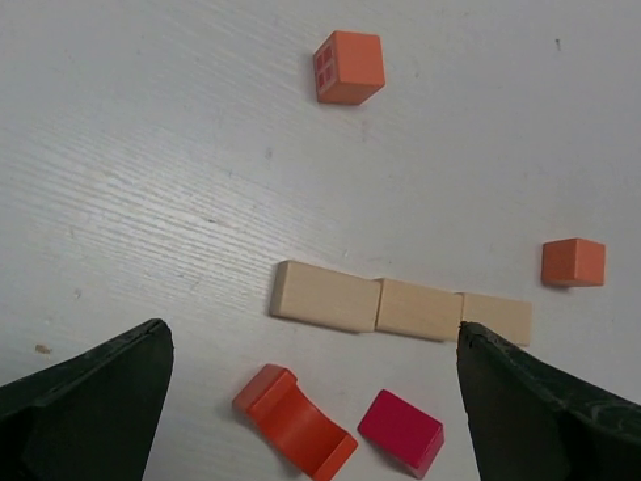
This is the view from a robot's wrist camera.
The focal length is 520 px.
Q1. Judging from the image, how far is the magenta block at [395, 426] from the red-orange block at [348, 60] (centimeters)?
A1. 20.8

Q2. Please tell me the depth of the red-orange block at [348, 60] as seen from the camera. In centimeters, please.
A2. 28.2

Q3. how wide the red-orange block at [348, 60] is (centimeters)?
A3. 4.0

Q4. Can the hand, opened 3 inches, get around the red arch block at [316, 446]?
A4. Yep.

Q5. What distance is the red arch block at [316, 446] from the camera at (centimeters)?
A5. 27.1

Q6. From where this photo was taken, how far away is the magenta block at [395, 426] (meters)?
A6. 0.298

